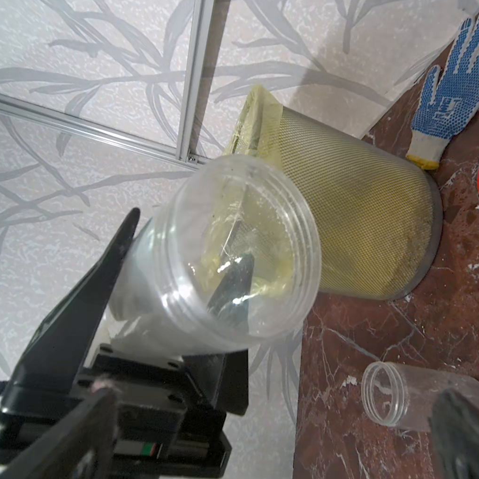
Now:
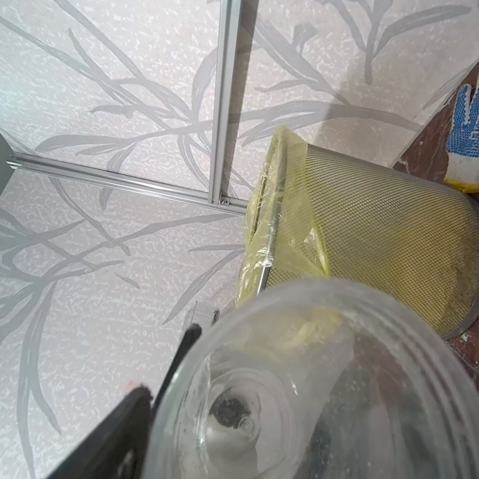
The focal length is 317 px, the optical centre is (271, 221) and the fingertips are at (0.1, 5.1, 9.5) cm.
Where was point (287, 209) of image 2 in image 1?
[259, 167]
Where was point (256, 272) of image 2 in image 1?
[226, 226]
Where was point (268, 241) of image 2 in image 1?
[240, 196]
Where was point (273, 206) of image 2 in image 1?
[246, 164]
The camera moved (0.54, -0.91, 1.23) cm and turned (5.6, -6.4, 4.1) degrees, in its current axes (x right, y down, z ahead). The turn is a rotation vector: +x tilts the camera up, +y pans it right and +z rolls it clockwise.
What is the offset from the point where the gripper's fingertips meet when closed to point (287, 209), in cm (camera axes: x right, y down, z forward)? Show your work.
Match in image 1: (259, 167)
Lens distortion: small, but non-square pixels can throw off triangulation
Depth: about 32.4 cm
Right of the camera = (x - centre x) * depth / focal length = (287 - 271) * 32.4 / 317 = 1.6 cm
Down from the camera = (y - centre y) * depth / focal length = (209 - 221) * 32.4 / 317 = -1.2 cm
Offset = (right, down, depth) - fingertips = (1.6, -1.2, 32.4) - (0.1, 5.1, 9.5) = (1.5, -6.3, 22.9) cm
Between the fingers? no
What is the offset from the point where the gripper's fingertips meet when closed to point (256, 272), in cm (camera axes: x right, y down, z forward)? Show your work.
Match in image 1: (226, 226)
Lens distortion: small, but non-square pixels can throw off triangulation
Depth: about 32.8 cm
Right of the camera: about -1.5 cm
Down from the camera: about 4.9 cm
Offset = (right, down, depth) - fingertips = (-1.5, 4.9, 32.8) - (0.1, 5.1, 9.5) = (-1.6, -0.2, 23.3) cm
Between the fingers? no
